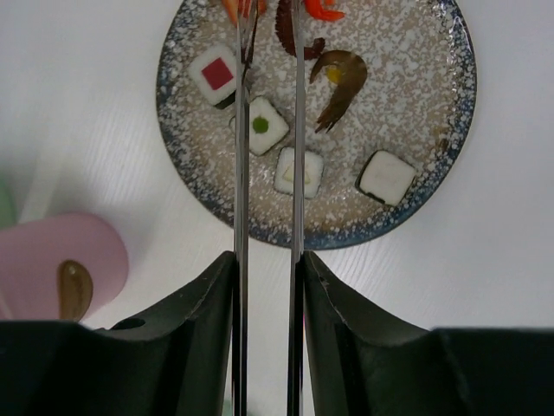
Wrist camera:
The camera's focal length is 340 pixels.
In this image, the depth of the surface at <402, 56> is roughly 29.5 centimetres.
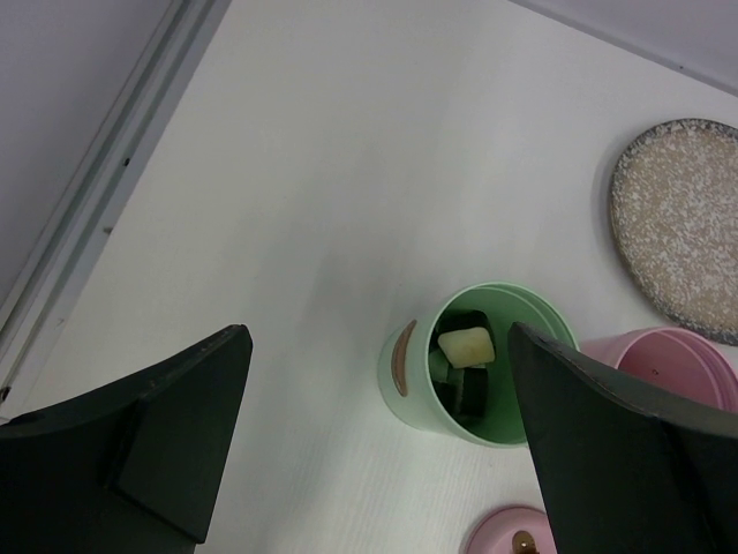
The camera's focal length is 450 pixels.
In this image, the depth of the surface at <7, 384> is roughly 38.3 centimetres.
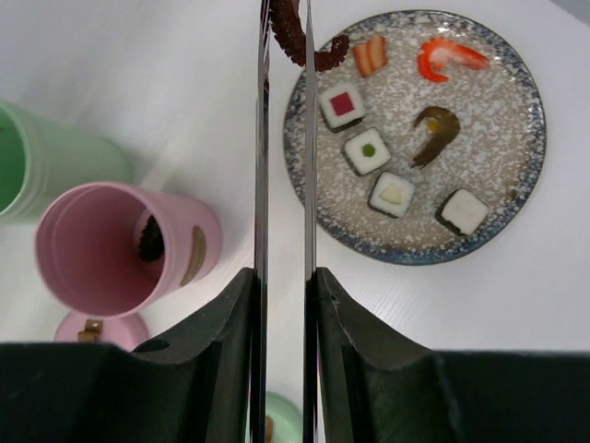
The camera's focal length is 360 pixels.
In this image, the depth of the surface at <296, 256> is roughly 41.2 centimetres.
